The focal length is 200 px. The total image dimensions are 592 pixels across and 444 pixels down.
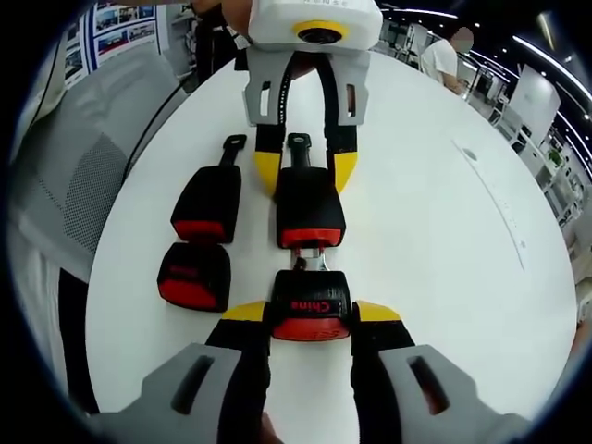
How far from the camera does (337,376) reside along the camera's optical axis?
0.351 feet

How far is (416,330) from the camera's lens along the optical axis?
12.7 centimetres

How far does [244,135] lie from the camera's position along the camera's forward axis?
0.765ft

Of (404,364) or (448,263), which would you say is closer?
(404,364)

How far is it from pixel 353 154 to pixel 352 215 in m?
0.059

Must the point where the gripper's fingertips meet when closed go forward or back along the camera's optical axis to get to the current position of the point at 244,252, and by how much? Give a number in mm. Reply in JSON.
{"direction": "forward", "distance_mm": 31}

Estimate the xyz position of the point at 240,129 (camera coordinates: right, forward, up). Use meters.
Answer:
(-0.093, 0.260, 0.136)

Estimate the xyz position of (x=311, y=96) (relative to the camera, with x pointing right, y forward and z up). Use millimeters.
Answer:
(18, 344, 254)

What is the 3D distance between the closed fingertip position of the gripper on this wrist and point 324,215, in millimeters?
70

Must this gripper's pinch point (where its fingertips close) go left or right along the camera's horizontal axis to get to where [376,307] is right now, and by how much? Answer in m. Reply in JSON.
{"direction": "right", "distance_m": 0.038}

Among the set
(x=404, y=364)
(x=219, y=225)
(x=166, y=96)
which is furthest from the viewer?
(x=166, y=96)

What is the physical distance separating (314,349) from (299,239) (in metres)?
0.082

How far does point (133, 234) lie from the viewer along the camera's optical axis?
151 millimetres

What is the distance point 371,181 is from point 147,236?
0.254 metres

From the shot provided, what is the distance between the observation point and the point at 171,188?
0.621ft

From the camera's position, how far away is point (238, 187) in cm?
16.6

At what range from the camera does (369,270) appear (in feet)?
0.514

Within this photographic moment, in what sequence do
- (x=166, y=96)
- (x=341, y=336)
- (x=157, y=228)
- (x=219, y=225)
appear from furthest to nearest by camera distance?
(x=166, y=96) → (x=157, y=228) → (x=219, y=225) → (x=341, y=336)

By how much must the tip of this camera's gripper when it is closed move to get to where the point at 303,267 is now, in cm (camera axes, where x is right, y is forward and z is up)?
(-0.3, 1.5, 2.8)

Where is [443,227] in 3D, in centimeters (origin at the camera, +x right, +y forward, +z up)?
(17.0, 19.3, -0.7)

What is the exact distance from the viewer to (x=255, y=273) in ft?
0.484

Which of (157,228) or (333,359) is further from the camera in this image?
(157,228)

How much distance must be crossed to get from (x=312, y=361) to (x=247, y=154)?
0.227 m

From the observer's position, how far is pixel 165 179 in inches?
7.70

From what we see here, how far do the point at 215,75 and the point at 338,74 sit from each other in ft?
1.837

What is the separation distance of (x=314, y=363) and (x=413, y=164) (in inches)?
11.00

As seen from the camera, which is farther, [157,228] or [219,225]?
[157,228]
